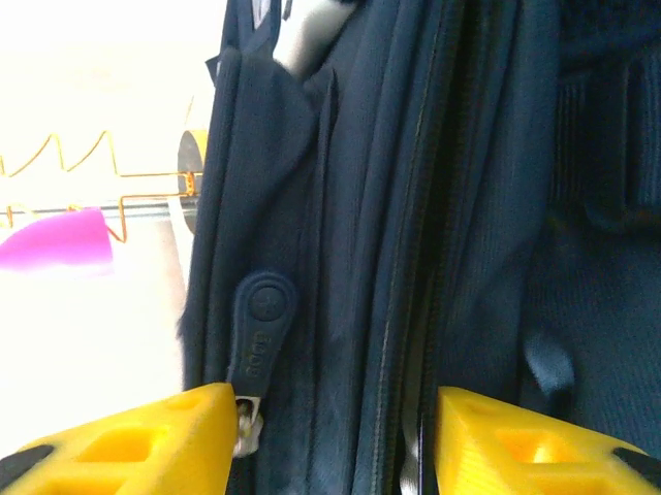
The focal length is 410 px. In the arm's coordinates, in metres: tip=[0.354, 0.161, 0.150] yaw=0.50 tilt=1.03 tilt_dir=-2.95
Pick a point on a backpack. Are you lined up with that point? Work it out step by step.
Backpack: pixel (434, 186)
Where the gripper would land if lowered vertically: (335, 406)
Offset right in the picture ≈ 0.015 m
Offset up in the picture ≈ 0.050 m
Picture right, in the arm's axes = (cos(yaw), sin(yaw)) = (cos(0.50), sin(0.50)) = (0.878, 0.479)
Picture up, in the arm's axes = (-sin(yaw), cos(yaw)) = (-0.479, 0.878)
Move = offset right * picture right + offset up * picture up = 0.015 * (0.878, 0.479) + 0.050 * (-0.479, 0.878) = (-0.011, 0.051) m
Target = tip + move = (0.354, 0.161) + (-0.011, 0.051) = (0.343, 0.212) m
Distance to move = sqrt((-0.011)^2 + 0.051^2) = 0.052 m
Lined up (within 0.02 m)? 0.052 >= 0.02, so no
